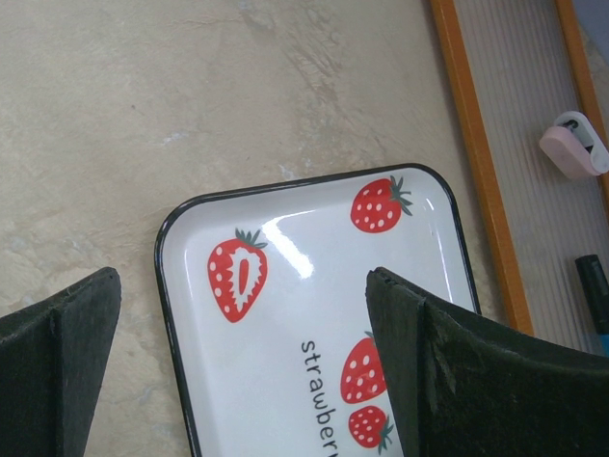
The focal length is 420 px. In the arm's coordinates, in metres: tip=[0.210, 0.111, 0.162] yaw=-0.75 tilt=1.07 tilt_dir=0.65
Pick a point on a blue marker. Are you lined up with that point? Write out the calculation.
Blue marker: at (607, 321)
Spot straight below the gripper: (180, 284)
Offset right in the image ≈ 0.397 m
Offset up in the image ≈ -0.032 m
Image right, in the arm's axes = (cos(yaw), sin(yaw)) = (cos(-0.75), sin(-0.75)) = (0.732, -0.682)
Image up, in the arm's axes = (-sin(yaw), cos(yaw)) = (0.682, 0.732)
Move = offset right × image right + offset up × image up = 0.397 × (0.732, -0.682) + (-0.032) × (0.682, 0.732) = (0.269, -0.294) m
Goal = tip + move = (0.210, 0.111) + (0.269, -0.294) = (0.479, -0.183) m
Length of the move = √(0.269² + (-0.294)²) = 0.398 m
Lined up (within 0.02 m)? 0.398 ≥ 0.02, so no
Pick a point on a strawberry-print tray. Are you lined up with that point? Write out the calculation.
Strawberry-print tray: at (269, 250)
Spot straight below the gripper: (180, 284)
Offset right in the image ≈ 0.067 m
Offset up in the image ≈ 0.027 m
Image right, in the arm's axes = (cos(yaw), sin(yaw)) = (cos(-0.75), sin(-0.75)) = (0.732, -0.682)
Image up, in the arm's axes = (-sin(yaw), cos(yaw)) = (0.682, 0.732)
Move = offset right × image right + offset up × image up = 0.067 × (0.732, -0.682) + 0.027 × (0.682, 0.732) = (0.067, -0.026) m
Goal = tip + move = (0.210, 0.111) + (0.067, -0.026) = (0.277, 0.085) m
Length of the move = √(0.067² + (-0.026)²) = 0.072 m
Lined up (within 0.02 m)? 0.072 ≥ 0.02, so no
